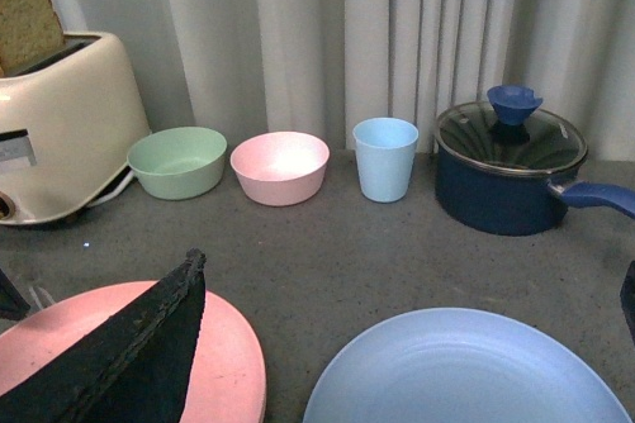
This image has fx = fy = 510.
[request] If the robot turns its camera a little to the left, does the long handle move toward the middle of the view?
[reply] no
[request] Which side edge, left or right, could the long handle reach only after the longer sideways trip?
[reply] left
